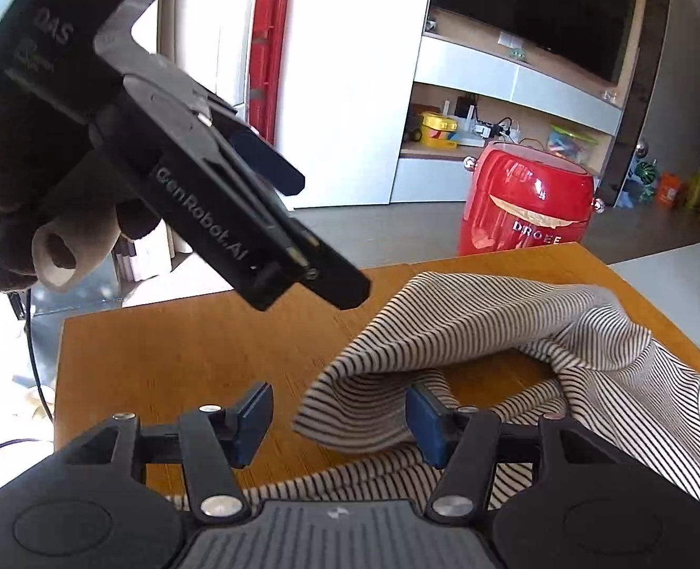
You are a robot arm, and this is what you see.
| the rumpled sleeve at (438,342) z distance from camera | 7.5 inches. |
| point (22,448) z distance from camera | 23.6 inches. |
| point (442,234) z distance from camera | 63.6 inches. |
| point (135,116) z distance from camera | 3.5 inches. |
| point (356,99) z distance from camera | 56.4 inches. |
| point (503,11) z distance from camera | 57.7 inches. |
